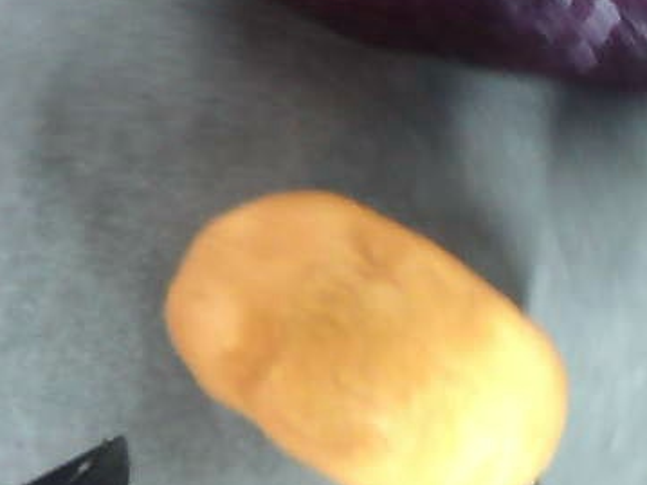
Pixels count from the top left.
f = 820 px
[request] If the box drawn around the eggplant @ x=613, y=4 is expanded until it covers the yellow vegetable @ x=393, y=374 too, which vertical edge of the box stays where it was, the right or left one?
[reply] right
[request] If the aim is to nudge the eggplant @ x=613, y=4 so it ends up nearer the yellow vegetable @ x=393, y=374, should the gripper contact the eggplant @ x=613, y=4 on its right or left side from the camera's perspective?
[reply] right
